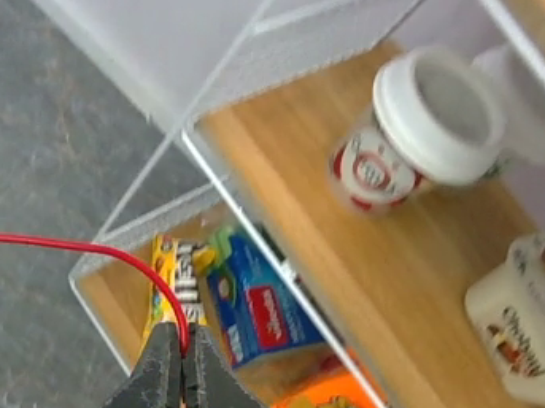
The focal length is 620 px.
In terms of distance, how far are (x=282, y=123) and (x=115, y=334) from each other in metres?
0.249

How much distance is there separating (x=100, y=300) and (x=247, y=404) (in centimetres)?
44.3

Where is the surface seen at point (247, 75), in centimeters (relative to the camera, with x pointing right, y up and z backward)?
(-1.4, 6.6, -33.2)

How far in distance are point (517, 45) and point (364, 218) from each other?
163mm

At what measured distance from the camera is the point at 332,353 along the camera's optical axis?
0.540 m

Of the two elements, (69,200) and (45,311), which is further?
(69,200)

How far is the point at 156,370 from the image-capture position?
0.109 meters

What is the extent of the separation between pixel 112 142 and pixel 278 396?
0.290 meters

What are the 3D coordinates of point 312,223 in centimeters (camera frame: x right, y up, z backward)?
(2.1, -1.1, -34.3)

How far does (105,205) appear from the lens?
22.38 inches

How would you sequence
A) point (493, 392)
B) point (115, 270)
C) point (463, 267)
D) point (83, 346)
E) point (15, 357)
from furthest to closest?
point (115, 270)
point (83, 346)
point (15, 357)
point (463, 267)
point (493, 392)

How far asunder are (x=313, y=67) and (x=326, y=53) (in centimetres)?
1.2

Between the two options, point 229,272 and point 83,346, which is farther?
point 229,272

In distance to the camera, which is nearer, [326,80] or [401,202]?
[401,202]

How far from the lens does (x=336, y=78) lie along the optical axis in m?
0.412

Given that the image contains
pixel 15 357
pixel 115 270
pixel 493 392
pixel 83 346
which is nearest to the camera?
pixel 493 392

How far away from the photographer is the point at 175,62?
0.630 meters

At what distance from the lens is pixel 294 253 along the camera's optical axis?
0.333 metres

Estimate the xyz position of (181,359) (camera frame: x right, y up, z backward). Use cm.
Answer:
(-1.8, -3.1, -12.0)

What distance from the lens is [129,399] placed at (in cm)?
9.4

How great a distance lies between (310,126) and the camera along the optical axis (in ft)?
1.244

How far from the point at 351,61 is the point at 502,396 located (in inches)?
8.94

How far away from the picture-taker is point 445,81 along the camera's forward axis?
32.1cm
